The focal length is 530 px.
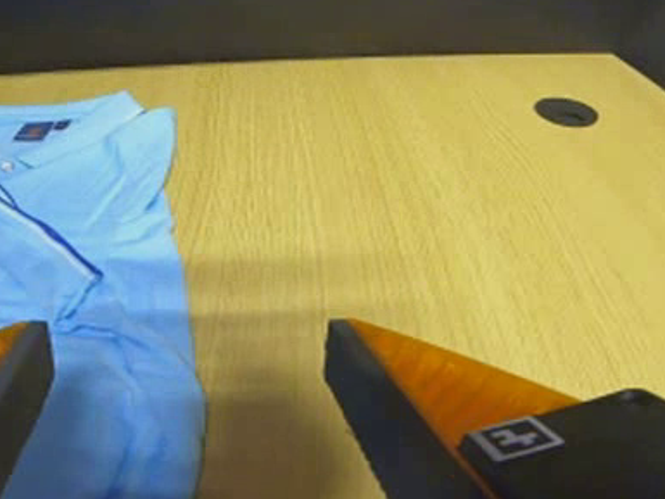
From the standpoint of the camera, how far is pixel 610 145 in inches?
15.61

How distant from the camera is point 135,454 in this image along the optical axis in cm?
18.9

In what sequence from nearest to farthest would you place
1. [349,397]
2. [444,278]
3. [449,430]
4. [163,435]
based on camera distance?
[449,430] < [349,397] < [163,435] < [444,278]

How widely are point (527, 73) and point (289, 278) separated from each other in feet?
1.253

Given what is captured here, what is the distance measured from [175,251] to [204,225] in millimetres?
29

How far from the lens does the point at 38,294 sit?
0.242 m

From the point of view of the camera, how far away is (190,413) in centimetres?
20.9

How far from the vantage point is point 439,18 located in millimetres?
471

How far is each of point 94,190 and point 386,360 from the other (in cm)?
24.9

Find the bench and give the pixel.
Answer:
(455, 223)

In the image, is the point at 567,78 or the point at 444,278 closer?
the point at 444,278

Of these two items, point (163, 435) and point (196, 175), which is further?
point (196, 175)

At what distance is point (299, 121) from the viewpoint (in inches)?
15.58

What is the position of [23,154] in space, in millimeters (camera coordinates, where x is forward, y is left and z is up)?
(324, 220, 72)

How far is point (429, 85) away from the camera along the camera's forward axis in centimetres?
45.5

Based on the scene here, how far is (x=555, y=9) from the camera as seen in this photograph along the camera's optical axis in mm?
480

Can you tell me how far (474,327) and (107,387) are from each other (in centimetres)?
17.8

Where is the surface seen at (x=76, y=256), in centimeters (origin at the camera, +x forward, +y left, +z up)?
(26.0, 13.6, -0.8)
